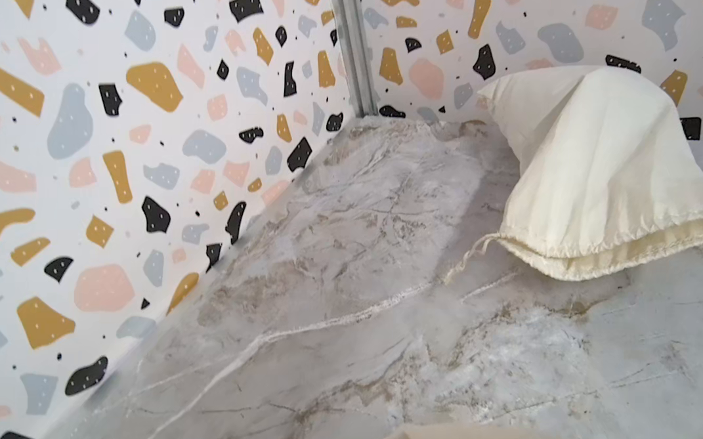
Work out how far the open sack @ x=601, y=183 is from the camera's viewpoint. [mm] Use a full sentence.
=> In this image, the depth of the open sack @ x=601, y=183 is roughly 394 mm.
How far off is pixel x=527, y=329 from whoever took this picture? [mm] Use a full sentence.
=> The camera sees pixel x=527, y=329 at a depth of 377 mm.
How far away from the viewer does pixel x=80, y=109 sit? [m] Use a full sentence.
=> From the lens, pixel x=80, y=109 is about 0.415 m away.
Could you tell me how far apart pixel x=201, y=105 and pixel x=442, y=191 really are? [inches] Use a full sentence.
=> Measured point to point, pixel x=201, y=105 and pixel x=442, y=191 are 11.7 in apart.
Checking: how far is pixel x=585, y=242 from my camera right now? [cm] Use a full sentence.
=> The range from the camera to pixel x=585, y=242 is 36.6 cm.
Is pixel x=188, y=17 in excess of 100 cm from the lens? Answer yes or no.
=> no
